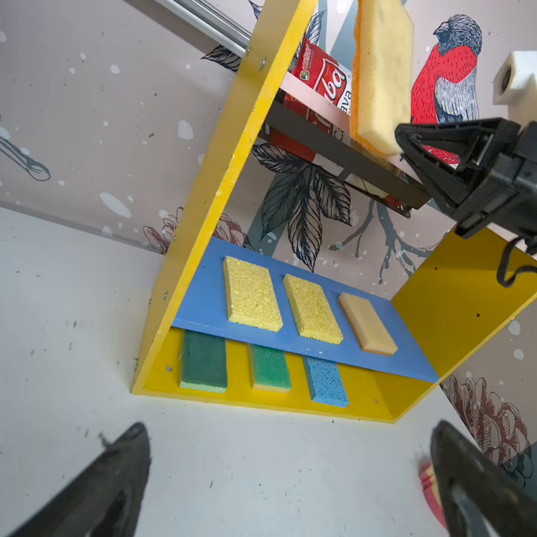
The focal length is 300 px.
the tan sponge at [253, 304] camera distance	16.4 inches
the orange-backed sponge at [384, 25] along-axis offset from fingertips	11.2 inches
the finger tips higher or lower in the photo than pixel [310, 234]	lower
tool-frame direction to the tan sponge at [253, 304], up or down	down
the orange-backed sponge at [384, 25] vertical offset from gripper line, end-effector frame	up: 5.8 inches
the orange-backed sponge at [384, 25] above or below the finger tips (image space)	above
